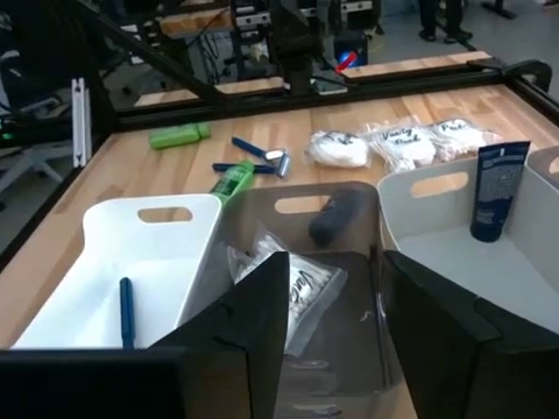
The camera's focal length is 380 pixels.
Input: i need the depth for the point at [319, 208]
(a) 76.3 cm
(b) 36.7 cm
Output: b
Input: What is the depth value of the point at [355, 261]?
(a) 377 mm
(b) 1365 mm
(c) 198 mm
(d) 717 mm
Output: a
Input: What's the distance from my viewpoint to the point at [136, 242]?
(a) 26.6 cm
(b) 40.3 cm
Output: b
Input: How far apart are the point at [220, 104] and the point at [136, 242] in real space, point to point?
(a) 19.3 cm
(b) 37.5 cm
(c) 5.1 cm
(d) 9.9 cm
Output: b
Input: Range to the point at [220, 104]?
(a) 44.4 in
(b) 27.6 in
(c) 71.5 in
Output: b
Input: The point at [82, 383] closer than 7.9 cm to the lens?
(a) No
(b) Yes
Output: b
